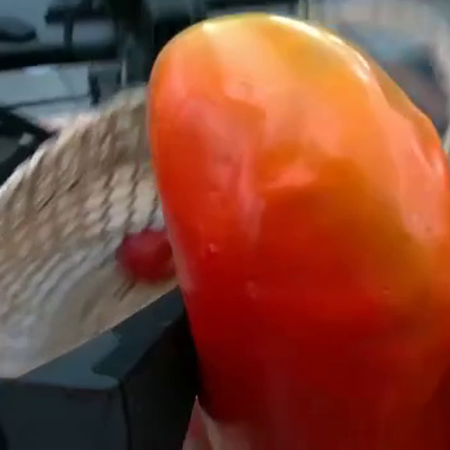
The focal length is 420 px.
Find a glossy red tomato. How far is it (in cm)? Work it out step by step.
Location: (144, 254)
Edge pixels: (141, 231), (148, 282)
Apparent span = √((148 - 141)² + (282 - 231)²) = 51 px
Real span ≈ 5.5 cm
Depth = focal length × real span / apparent span = 420 × 5.5 / 51 = 45.3 cm
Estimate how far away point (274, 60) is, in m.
0.07
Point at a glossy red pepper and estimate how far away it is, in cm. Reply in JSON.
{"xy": [319, 227], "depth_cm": 6.7}
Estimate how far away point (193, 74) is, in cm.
7.2
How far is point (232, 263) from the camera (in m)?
0.07
